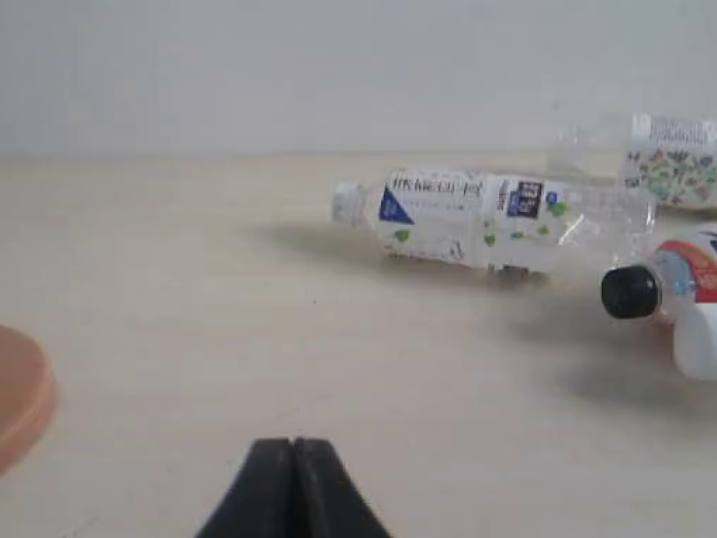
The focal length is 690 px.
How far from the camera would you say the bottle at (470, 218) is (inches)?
18.2in
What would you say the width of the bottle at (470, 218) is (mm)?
63mm
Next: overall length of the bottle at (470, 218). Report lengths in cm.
21.1cm
